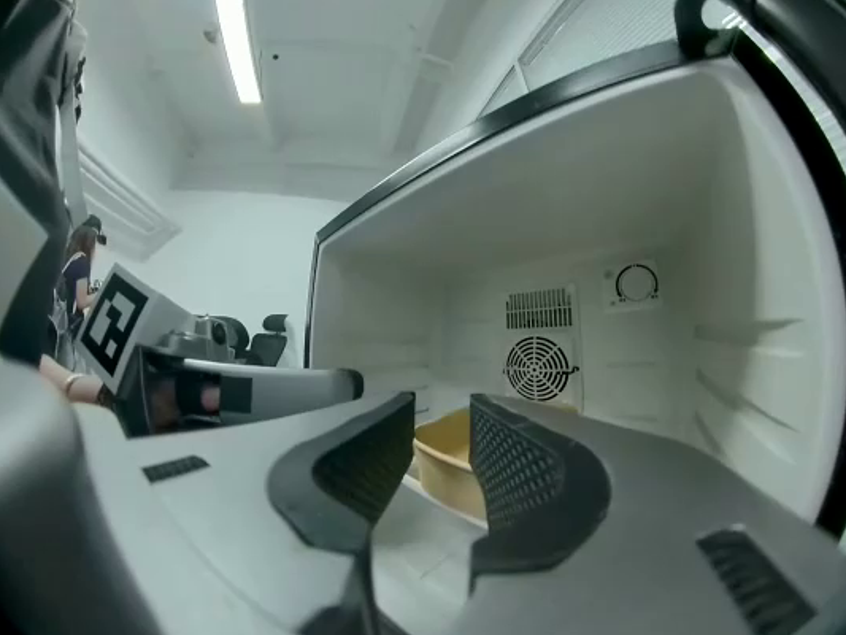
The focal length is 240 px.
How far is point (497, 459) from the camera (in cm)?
8.7
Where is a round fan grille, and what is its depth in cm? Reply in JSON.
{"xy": [538, 369], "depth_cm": 27.2}
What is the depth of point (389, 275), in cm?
32.8
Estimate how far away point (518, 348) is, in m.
0.299
